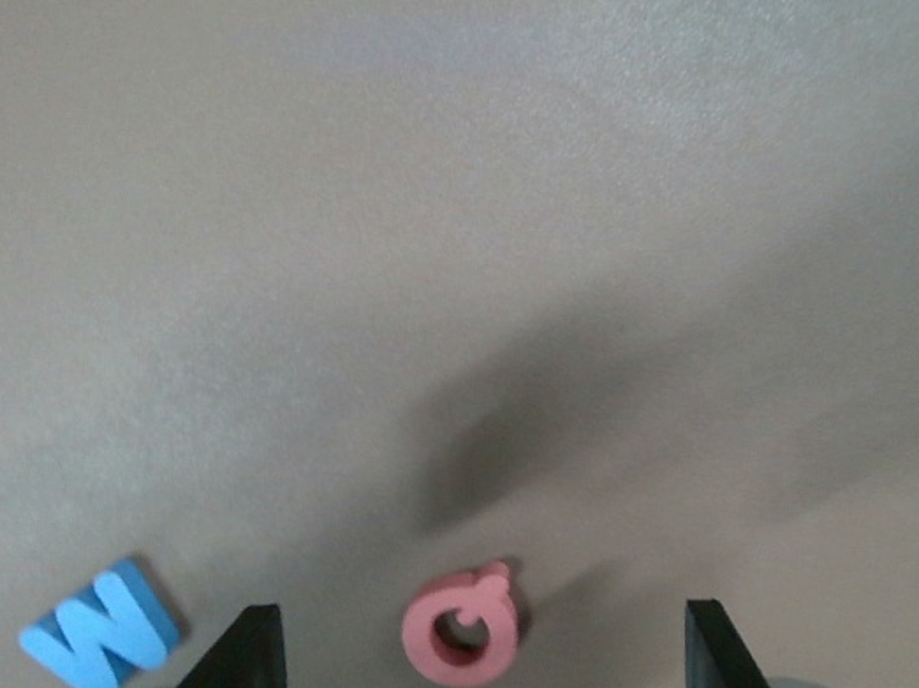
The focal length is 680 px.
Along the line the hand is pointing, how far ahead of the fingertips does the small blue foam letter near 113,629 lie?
Roughly 2.9cm.
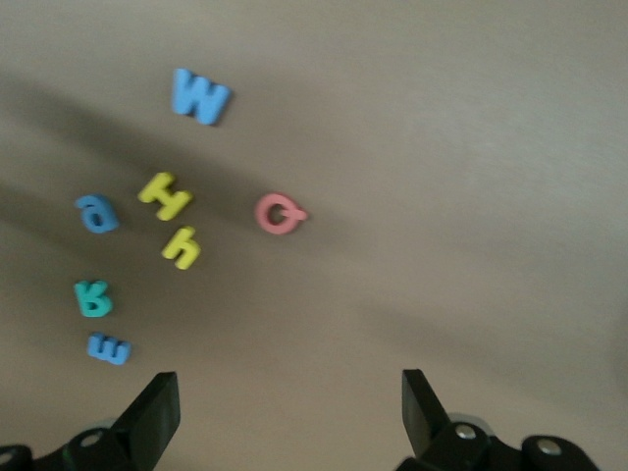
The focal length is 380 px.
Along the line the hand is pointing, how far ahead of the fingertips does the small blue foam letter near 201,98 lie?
Roughly 13.3cm.
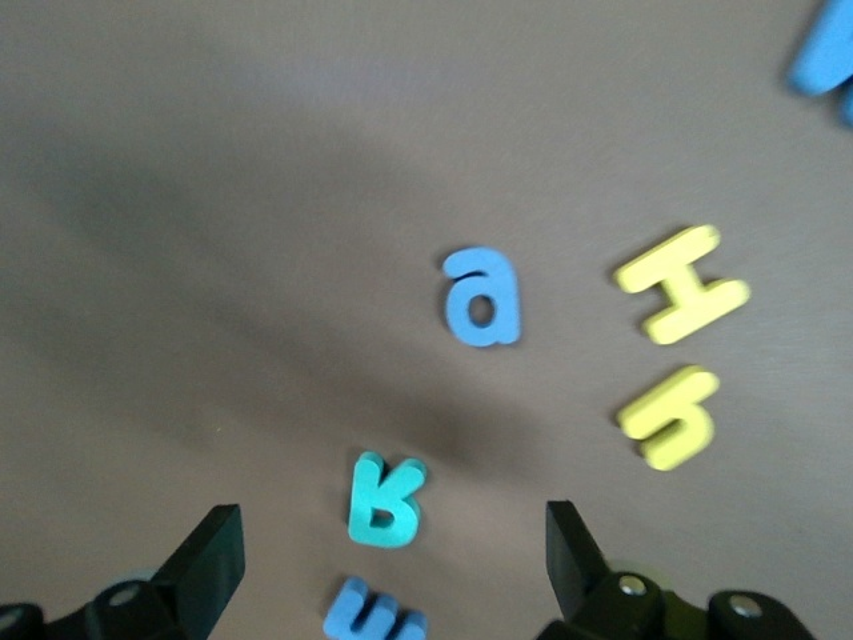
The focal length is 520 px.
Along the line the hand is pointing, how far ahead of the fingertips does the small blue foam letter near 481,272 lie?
Roughly 2.1cm.
